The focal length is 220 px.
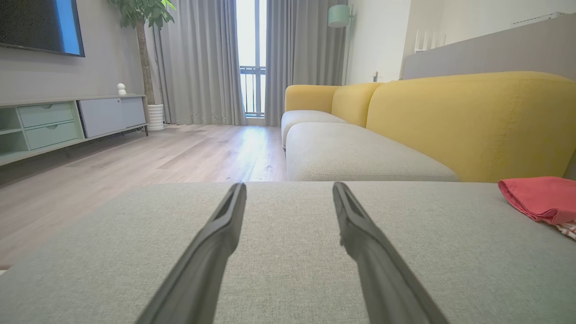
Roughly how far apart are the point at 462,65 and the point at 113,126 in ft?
9.255

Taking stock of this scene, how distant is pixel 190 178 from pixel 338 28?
3.227m

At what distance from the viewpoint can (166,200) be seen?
410 millimetres

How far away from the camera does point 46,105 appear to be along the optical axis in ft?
4.762

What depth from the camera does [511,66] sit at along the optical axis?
0.873m

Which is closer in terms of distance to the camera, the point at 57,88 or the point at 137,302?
the point at 137,302

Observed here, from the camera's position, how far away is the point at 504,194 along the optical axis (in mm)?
421

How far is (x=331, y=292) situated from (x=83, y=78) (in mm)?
2970

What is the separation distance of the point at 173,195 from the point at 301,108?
254.1cm

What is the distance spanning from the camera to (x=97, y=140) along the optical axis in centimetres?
237.7

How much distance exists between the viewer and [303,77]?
11.542 ft

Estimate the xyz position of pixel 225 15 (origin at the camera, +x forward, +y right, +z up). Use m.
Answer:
(3.208, -0.920, 2.329)

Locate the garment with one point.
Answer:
(538, 198)

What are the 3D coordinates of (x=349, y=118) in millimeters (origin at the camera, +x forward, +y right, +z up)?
(2017, 572, 490)

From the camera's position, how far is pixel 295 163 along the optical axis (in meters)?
0.872

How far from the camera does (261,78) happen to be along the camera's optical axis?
3646mm

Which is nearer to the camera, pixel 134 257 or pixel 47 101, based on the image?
pixel 134 257

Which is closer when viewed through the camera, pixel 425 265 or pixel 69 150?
pixel 425 265
